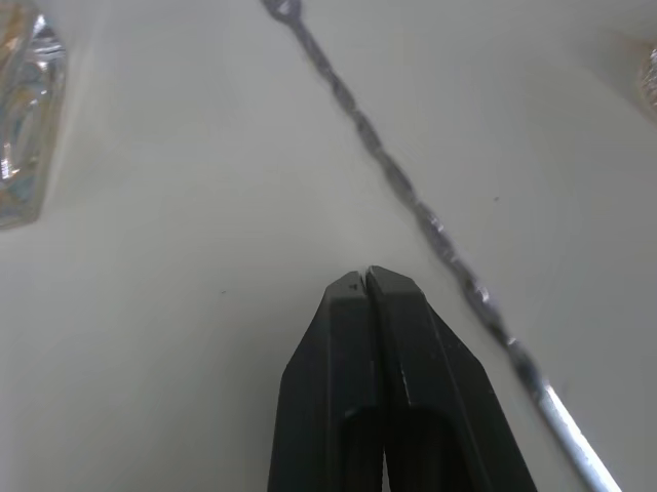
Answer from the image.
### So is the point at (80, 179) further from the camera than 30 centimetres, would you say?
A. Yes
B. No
B

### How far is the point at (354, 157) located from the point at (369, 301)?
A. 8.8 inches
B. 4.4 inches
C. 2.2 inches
C

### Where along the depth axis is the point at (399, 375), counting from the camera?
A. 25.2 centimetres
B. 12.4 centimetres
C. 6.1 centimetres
C

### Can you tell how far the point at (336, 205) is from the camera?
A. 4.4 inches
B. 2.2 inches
A

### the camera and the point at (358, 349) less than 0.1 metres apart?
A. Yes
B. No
A

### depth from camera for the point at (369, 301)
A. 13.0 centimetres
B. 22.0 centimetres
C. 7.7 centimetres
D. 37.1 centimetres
C

